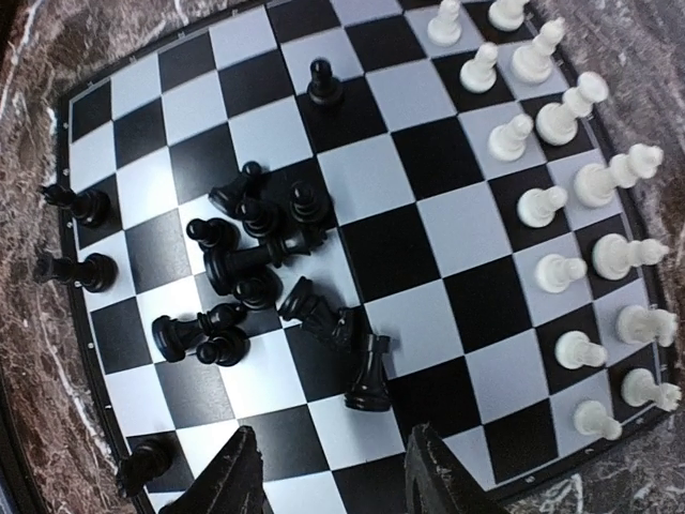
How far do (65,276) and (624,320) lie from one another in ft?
0.78

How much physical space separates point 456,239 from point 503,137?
1.82 inches

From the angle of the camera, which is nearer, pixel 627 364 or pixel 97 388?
pixel 627 364

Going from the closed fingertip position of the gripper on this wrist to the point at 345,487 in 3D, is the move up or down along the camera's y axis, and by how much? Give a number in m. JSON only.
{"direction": "down", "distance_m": 0.044}

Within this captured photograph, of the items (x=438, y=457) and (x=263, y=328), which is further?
(x=263, y=328)

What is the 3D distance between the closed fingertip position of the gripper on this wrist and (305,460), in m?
0.05

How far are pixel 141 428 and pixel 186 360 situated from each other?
0.149ft

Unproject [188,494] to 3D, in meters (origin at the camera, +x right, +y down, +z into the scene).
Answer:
(-0.029, 0.047, 0.059)

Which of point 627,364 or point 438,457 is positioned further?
point 627,364

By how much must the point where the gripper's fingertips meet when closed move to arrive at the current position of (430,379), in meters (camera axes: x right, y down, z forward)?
(0.038, -0.005, 0.041)

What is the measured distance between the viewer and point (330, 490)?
133mm

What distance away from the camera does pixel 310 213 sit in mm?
136

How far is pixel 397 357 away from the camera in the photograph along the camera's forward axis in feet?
0.45

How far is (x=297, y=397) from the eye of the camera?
138 mm

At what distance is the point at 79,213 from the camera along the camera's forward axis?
0.14 metres

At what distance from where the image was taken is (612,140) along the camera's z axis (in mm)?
151

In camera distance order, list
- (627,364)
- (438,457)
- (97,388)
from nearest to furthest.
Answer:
(438,457)
(627,364)
(97,388)

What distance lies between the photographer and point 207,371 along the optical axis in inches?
5.62

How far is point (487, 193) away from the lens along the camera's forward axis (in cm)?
13.9

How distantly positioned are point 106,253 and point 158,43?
0.12 m

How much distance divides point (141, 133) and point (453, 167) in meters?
0.15

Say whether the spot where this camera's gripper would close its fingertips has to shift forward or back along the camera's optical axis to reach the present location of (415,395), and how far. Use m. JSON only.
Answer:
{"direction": "forward", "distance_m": 0.041}

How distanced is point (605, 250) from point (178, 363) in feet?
0.62

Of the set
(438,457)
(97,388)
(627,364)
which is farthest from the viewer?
(97,388)

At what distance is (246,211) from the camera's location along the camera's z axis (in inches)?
4.89

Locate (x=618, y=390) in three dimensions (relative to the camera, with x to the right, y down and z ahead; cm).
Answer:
(12.9, 6.0, 12.4)

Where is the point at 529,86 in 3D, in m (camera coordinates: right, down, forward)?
(0.091, -0.080, 0.141)
